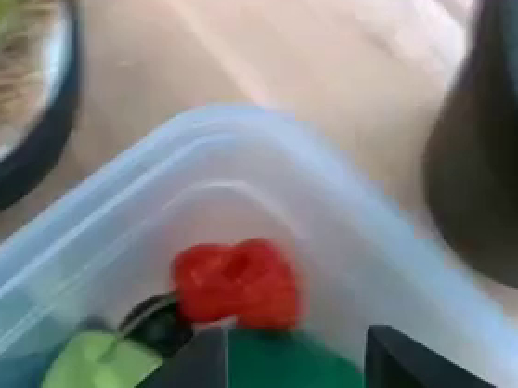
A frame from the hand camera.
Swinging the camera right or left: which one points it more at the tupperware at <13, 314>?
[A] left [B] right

[A]

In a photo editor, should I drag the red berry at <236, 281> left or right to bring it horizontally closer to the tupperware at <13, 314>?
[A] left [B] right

[A]

